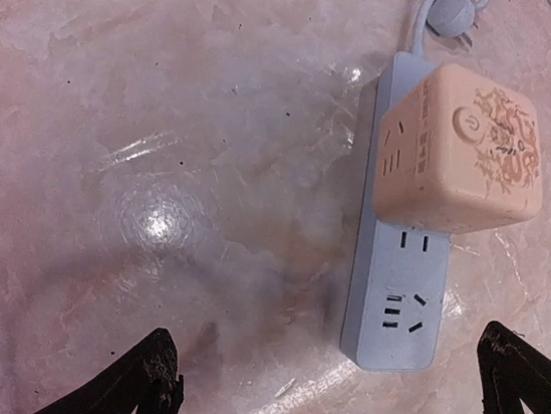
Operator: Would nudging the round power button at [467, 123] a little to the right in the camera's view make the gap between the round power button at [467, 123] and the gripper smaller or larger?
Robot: larger
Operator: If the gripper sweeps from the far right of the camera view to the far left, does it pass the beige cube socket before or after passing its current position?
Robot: before
